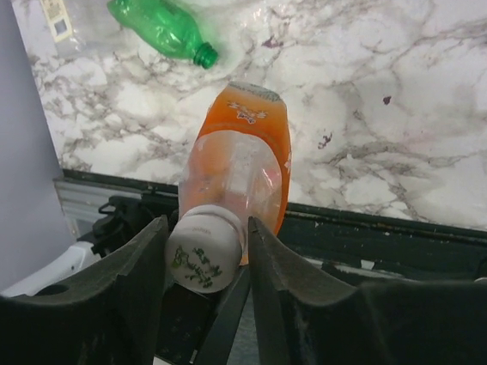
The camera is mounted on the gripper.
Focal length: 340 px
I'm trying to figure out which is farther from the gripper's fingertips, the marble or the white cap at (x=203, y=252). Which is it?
the marble
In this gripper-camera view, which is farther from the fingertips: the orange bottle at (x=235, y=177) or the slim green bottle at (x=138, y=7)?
the slim green bottle
